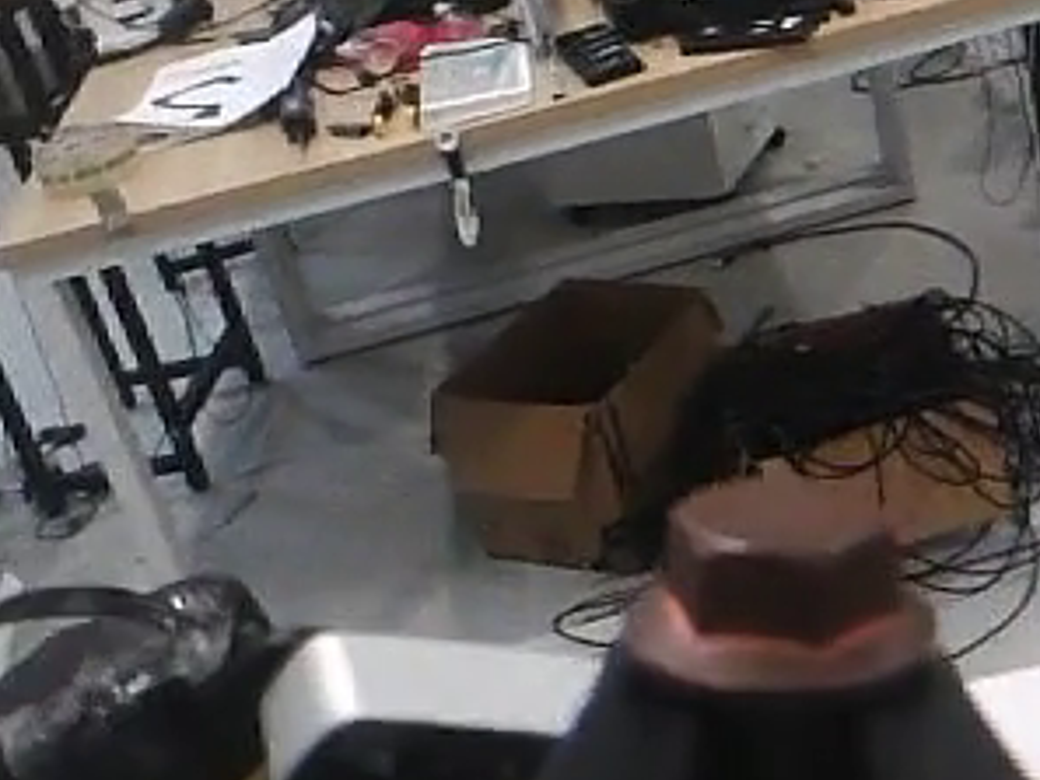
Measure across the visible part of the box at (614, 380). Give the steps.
Physical size ≈ 45.4 cm
Edge pixels: (471, 524), (701, 294)
Size in pixels = √((701 − 471)² + (524 − 294)²) = 325 px
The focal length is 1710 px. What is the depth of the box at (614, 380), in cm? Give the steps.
Depth = focal length × physical size / size in pixels = 1710 × 45.4 / 325 = 238.9 cm
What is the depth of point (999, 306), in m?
2.741
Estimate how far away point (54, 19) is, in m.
2.497
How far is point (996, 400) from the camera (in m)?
2.209
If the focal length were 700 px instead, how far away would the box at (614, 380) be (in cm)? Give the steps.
Depth = focal length × physical size / size in pixels = 700 × 45.4 / 325 = 97.8 cm
